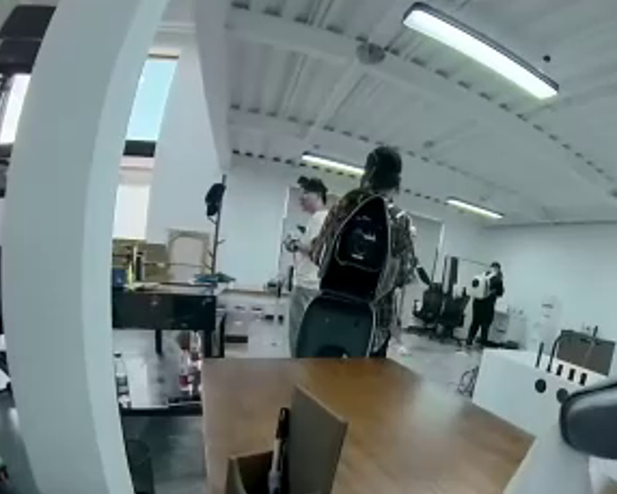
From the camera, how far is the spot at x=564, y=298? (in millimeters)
4173 millimeters
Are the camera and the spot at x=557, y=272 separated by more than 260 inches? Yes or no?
No
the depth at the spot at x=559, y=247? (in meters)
4.442 meters
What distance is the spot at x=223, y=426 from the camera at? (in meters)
0.482 meters
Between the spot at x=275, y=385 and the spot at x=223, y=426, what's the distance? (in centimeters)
21.9 centimeters
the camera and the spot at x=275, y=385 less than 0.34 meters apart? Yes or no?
No
